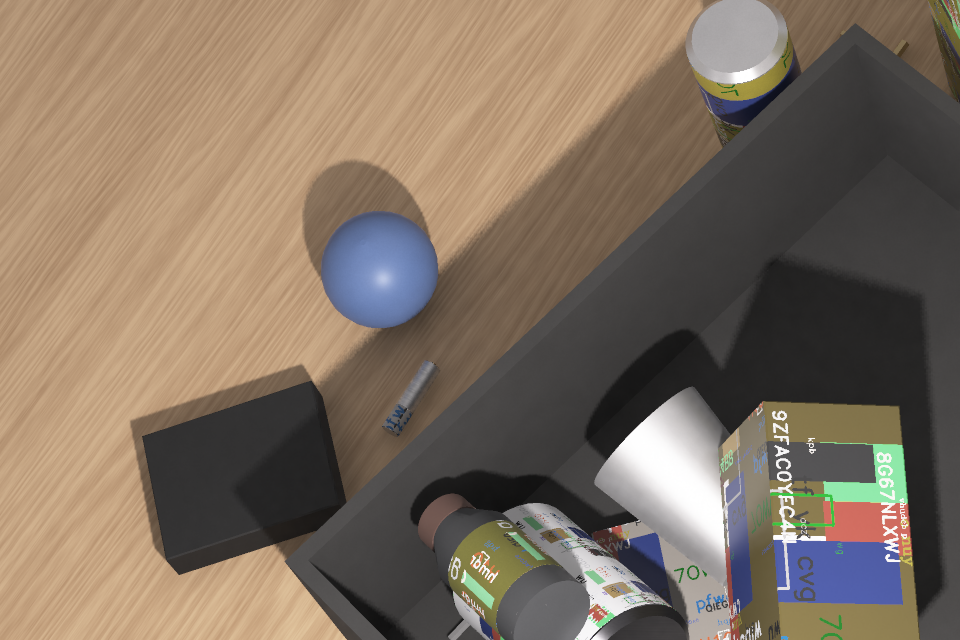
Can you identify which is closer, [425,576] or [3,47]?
[425,576]

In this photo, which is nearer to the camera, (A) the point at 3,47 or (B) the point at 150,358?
(B) the point at 150,358

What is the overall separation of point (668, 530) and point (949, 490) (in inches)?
6.02

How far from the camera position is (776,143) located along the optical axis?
166.8cm

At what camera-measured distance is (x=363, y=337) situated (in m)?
1.80

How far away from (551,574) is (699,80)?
28.4cm

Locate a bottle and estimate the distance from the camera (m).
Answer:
[503, 572], 1.560 m

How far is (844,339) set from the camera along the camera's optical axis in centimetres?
171.7

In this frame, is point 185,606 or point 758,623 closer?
point 758,623

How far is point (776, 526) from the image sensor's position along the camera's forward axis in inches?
60.11

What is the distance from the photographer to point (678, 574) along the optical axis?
5.451 ft

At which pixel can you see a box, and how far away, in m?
(244, 477), 1.749 m

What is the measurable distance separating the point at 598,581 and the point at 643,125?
322 millimetres

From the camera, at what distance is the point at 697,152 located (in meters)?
1.79

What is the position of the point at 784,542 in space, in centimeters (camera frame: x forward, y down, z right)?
(152.5, 10.4, 14.3)

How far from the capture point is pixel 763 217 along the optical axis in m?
1.71

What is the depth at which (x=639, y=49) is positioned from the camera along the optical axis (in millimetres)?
1834

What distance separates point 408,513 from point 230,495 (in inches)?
5.52

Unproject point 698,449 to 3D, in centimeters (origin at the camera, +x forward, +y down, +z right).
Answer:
(161.5, 6.4, 10.8)
